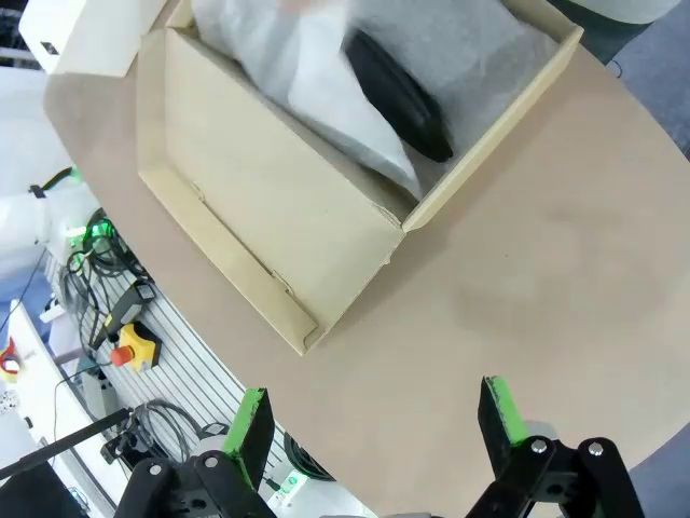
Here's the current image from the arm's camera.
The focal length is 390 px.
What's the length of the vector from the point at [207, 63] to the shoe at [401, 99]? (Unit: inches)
~7.2 in

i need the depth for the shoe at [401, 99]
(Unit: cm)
~29.9 cm

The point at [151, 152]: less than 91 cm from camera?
yes

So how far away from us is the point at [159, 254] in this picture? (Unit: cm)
~54.8 cm

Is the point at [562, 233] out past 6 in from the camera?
yes

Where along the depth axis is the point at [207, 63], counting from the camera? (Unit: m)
~0.315 m

